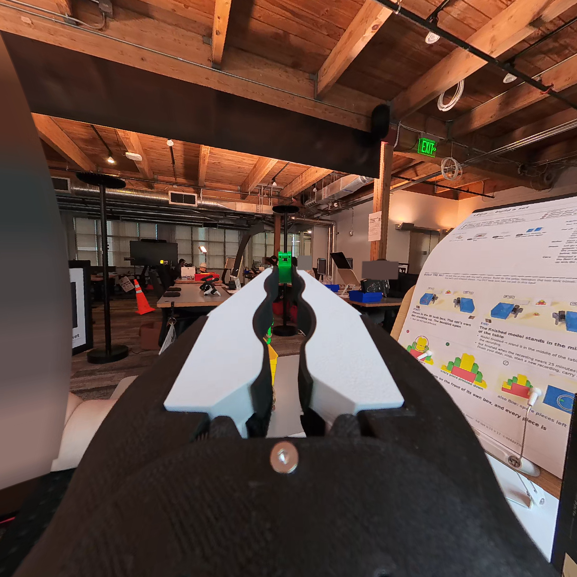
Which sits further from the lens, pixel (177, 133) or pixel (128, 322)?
pixel (128, 322)
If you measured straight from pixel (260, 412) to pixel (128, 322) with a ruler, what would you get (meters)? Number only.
5.07
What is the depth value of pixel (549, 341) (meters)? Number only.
0.31
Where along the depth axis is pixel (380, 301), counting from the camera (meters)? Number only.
2.55
